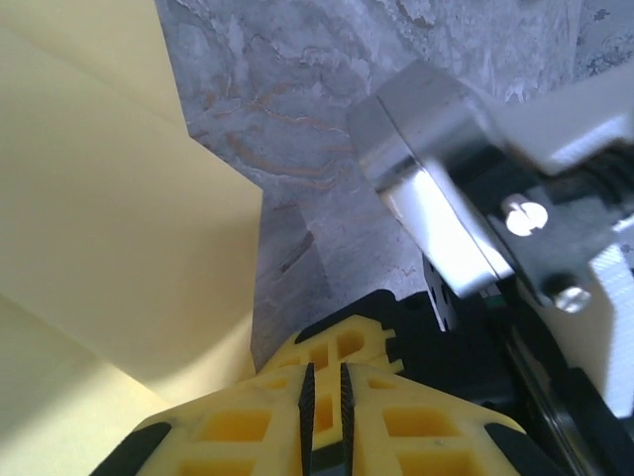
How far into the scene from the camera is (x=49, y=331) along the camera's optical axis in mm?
86

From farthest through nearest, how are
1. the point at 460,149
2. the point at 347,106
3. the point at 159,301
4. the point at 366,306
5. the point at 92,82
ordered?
1. the point at 347,106
2. the point at 366,306
3. the point at 159,301
4. the point at 92,82
5. the point at 460,149

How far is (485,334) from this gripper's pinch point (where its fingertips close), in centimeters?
4.3

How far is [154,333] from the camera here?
0.343 ft

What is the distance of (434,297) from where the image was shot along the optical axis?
13.4 centimetres

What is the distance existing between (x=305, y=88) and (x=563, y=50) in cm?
39.1

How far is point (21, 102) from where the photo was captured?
0.07 meters

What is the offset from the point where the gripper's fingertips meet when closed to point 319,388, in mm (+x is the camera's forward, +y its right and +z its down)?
(20, -2, 8)

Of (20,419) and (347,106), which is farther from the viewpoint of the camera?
(347,106)

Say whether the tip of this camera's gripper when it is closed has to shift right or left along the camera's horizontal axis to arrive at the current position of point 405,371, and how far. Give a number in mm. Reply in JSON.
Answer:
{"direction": "right", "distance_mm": 20}

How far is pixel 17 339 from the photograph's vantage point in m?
0.08

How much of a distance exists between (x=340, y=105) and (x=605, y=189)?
0.341 feet

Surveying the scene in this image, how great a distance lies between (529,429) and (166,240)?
10.1 cm

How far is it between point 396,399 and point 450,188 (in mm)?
39

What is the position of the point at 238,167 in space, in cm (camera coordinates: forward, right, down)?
(11.7, -2.5, -2.1)

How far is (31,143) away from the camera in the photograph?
0.08m

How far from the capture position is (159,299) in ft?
0.34

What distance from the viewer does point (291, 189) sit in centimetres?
13.6

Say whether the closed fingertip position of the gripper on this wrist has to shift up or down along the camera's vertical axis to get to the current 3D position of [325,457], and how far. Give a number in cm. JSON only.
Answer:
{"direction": "down", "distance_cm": 1.9}

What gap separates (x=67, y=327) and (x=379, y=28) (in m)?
0.15

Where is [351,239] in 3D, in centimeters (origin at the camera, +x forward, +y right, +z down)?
(16.8, 1.3, 0.0)

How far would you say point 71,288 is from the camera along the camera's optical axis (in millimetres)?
87

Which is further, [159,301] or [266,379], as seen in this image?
[159,301]

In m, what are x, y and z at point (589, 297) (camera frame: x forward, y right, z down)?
(0.072, 0.050, 0.011)

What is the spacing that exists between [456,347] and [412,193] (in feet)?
0.17

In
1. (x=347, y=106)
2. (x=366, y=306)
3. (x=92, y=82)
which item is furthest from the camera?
(x=347, y=106)

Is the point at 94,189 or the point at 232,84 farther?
the point at 232,84
